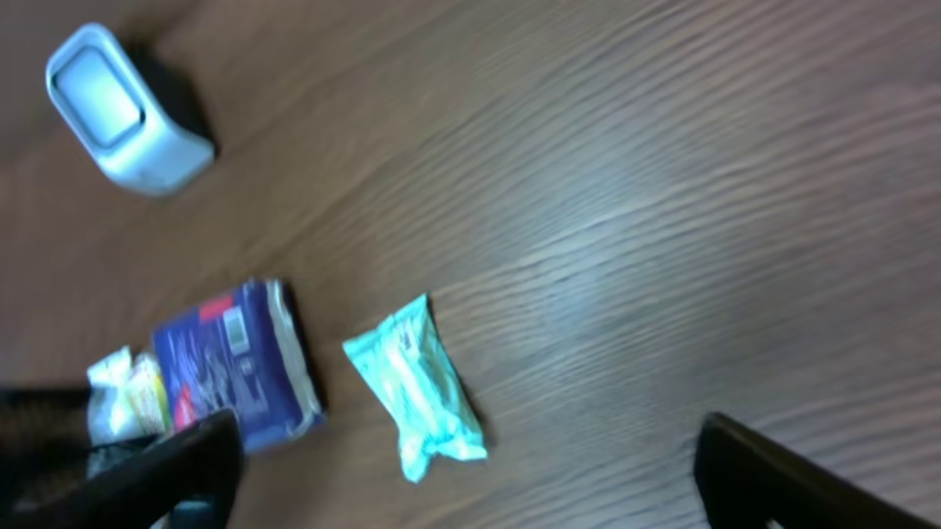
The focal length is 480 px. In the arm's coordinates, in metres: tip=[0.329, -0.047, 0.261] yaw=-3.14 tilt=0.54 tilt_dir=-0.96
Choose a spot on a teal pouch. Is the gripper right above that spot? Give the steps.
Teal pouch: pixel (397, 354)
Where the gripper would land: (588, 312)
Gap right in the image ≈ -0.144 m
Gap up in the image ≈ -0.037 m
Image right, in the arm's axes = (cos(yaw), sin(yaw)) = (cos(-3.14), sin(-3.14)) = (-1.000, -0.002)
Image up, in the arm's axes = (-sin(yaw), cos(yaw)) = (0.002, -1.000)
Move = gap right · image right + gap up · image up = -0.144 · (-1.000, -0.002) + (-0.037) · (0.002, -1.000) = (0.144, 0.037) m
Target = tip + move = (0.329, -0.047) + (0.144, 0.037) = (0.473, -0.010) m
Length of the move = √(0.144² + 0.037²) = 0.149 m
Lined up (within 0.02 m)? 0.149 ≥ 0.02, so no
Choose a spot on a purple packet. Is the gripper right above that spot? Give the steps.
Purple packet: pixel (230, 353)
Where the gripper would land: (588, 312)
Gap right in the image ≈ -0.283 m
Gap up in the image ≈ -0.041 m
Image right, in the arm's axes = (cos(yaw), sin(yaw)) = (cos(-3.14), sin(-3.14)) = (-1.000, -0.002)
Image up, in the arm's axes = (-sin(yaw), cos(yaw)) = (0.002, -1.000)
Move = gap right · image right + gap up · image up = -0.283 · (-1.000, -0.002) + (-0.041) · (0.002, -1.000) = (0.283, 0.042) m
Target = tip + move = (0.329, -0.047) + (0.283, 0.042) = (0.612, -0.005) m
Length of the move = √(0.283² + 0.042²) = 0.286 m
Lined up (within 0.02 m)? 0.286 ≥ 0.02, so no
